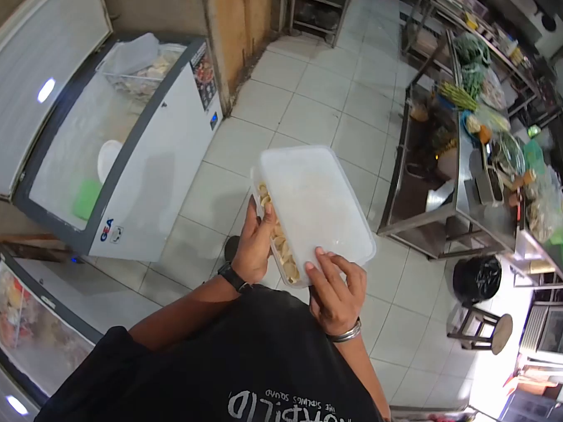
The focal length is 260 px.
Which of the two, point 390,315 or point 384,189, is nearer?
point 390,315

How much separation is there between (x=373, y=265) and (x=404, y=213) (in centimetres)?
39.0

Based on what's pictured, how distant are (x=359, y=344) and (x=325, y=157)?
1.126ft

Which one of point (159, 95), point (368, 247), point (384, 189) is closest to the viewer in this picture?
point (368, 247)

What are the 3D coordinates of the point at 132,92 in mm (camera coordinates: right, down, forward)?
(-726, -612, 1021)

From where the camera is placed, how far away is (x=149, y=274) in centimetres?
136.4

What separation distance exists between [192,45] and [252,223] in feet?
3.060

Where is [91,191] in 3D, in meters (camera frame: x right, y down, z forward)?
(-1.004, -0.121, 1.085)

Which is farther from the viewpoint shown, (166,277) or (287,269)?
(166,277)

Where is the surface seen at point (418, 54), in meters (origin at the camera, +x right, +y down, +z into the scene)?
(1.365, -1.495, 1.859)

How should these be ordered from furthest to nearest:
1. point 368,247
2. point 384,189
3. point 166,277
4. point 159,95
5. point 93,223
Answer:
point 384,189 → point 166,277 → point 159,95 → point 93,223 → point 368,247

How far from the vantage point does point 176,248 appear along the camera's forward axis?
4.574 feet

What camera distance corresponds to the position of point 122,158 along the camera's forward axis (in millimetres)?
779

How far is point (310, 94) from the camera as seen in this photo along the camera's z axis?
1.755 metres

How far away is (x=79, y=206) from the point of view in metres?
1.024

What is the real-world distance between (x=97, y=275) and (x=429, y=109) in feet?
8.206

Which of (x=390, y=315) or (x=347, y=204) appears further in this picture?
(x=390, y=315)

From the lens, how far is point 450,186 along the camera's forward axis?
1.572 m

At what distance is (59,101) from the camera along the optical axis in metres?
0.737

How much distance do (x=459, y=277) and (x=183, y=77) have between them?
2076mm

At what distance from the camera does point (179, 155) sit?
1154 millimetres

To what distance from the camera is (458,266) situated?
1.512 metres

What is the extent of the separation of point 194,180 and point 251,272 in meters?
1.226
